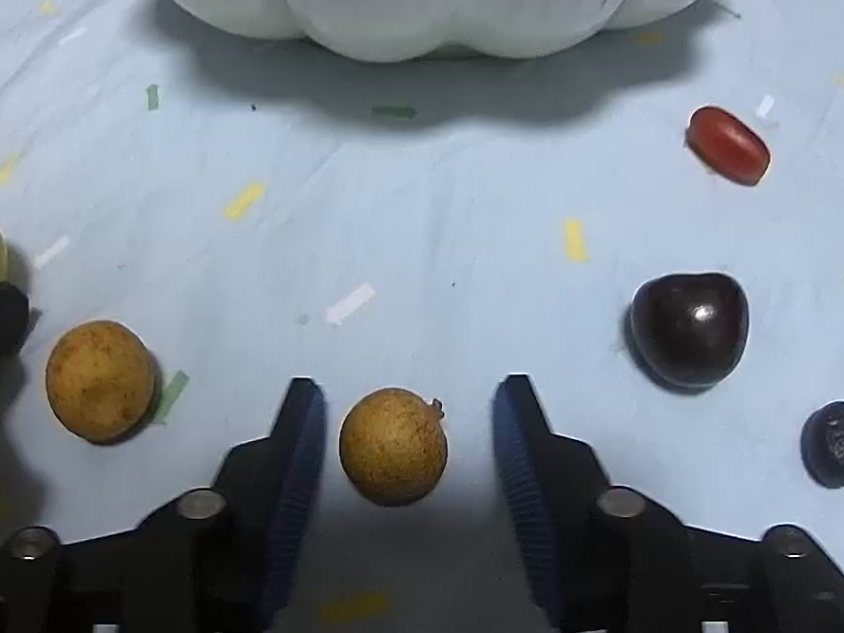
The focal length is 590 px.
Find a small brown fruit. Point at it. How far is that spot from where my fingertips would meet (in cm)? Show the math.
Where the fingertips would meet: at (413, 400), depth ≈ 12.9 cm
Small brown fruit: at (393, 446), depth ≈ 10.6 cm
Ahead = object depth - fingertip depth = 10.6 - 12.9 = -2.3 cm
Right of the fingertips ≈ -0.4 cm
Down from the fingertips ≈ 0.3 cm
Distance = √(ahead² + right² + down²) = √((-2.3)² + (-0.4)² + 0.3²) = 2.4 cm
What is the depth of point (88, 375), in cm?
10.9
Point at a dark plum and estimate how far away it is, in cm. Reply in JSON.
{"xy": [687, 329], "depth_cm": 11.9}
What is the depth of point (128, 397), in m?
0.12
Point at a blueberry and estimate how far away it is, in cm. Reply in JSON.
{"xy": [839, 443], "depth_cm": 10.6}
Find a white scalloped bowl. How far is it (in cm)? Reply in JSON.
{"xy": [400, 13], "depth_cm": 14.2}
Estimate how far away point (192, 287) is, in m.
0.15
